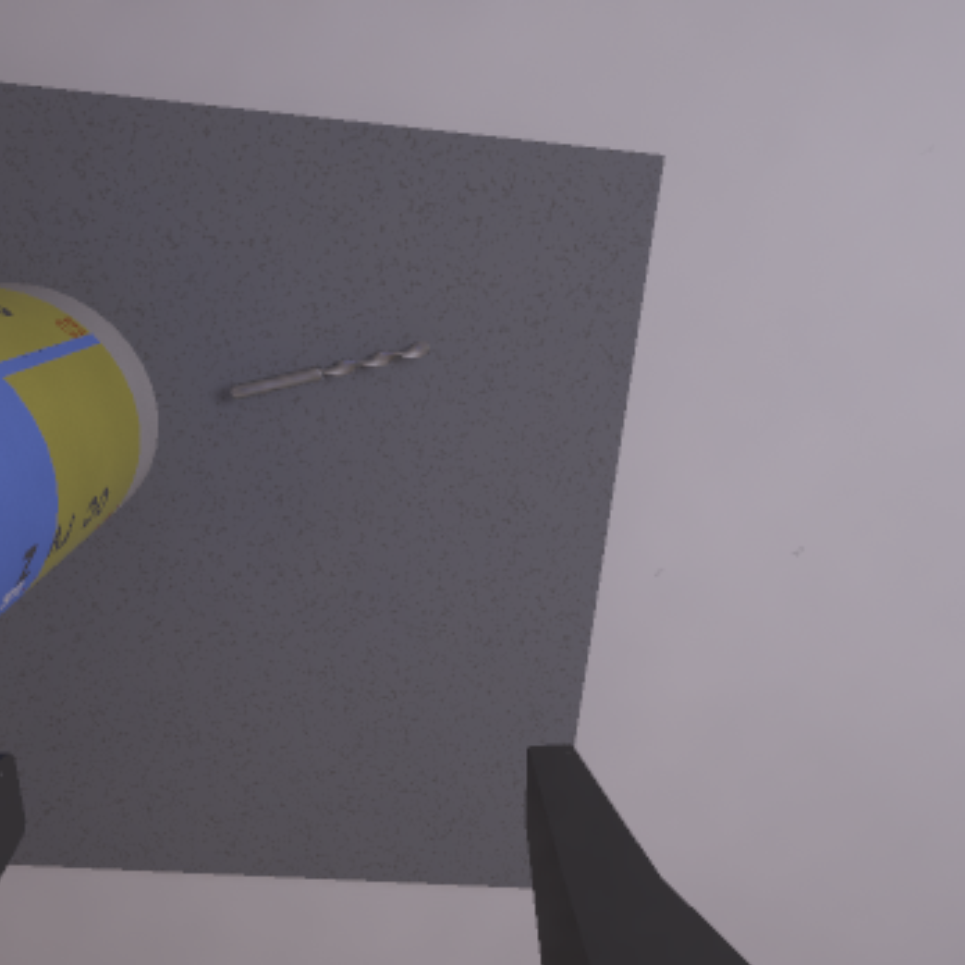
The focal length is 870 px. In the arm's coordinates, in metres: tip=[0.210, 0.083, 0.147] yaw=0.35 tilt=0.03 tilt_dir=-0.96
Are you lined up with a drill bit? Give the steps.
Drill bit: pixel (320, 372)
Where the gripper would land: (352, 516)
Gap right in the picture ≈ -0.007 m
Gap up in the picture ≈ 0.040 m
Picture right, in the arm's axes = (cos(yaw), sin(yaw)) = (cos(0.35), sin(0.35)) = (0.939, 0.343)
Picture up, in the arm's axes = (-sin(yaw), cos(yaw)) = (-0.343, 0.939)
Move = gap right × picture right + gap up × picture up = -0.007 × (0.939, 0.343) + 0.040 × (-0.343, 0.939) = (-0.020, 0.035) m
Target = tip + move = (0.210, 0.083) + (-0.020, 0.035) = (0.190, 0.118) m
Length of the move = √((-0.020)² + 0.035²) = 0.040 m
Lined up (within 0.02 m)? 0.040 ≥ 0.02, so no
